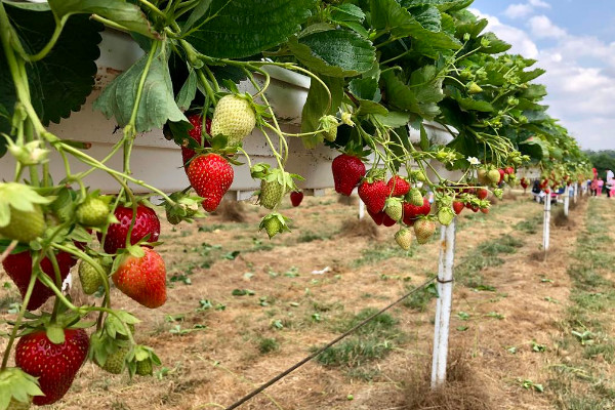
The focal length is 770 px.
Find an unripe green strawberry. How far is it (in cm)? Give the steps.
Location: (233, 119)
Endpoints: (230, 145), (236, 95)
Span in the image = √((236 - 230)² + (145 - 95)²) = 50 px
True span ≈ 3.0 cm
Distance from the camera = focal length · true span / span in the image = 770 · 3.0 / 50 = 46.2 cm
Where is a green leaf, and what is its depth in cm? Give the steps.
Location: (150, 99)
Endpoints: (94, 109), (172, 87)
Span in the image = √((172 - 94)² + (109 - 87)²) = 81 px
True span ≈ 4.7 cm
Distance from the camera = focal length · true span / span in the image = 770 · 4.7 / 81 = 44.7 cm
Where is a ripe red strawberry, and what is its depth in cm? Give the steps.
Location: (52, 362)
Endpoints: (33, 402), (76, 329)
Span in the image = √((76 - 33)² + (402 - 329)²) = 85 px
True span ≈ 4.5 cm
Distance from the camera = focal length · true span / span in the image = 770 · 4.5 / 85 = 40.8 cm
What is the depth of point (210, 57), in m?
0.49
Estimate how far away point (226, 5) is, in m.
0.47
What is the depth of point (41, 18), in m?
0.44
